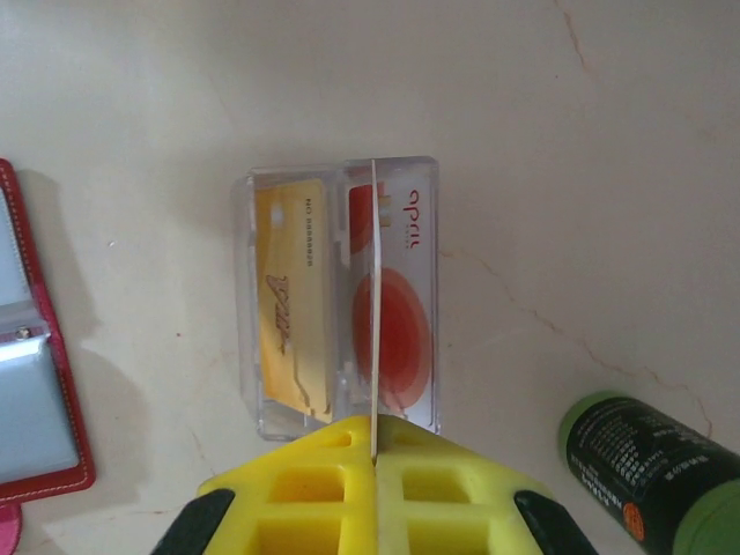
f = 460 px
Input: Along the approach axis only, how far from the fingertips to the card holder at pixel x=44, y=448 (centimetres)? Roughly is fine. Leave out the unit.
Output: 8
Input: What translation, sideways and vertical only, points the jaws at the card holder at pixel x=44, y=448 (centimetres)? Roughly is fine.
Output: 15 to the left, 9 down
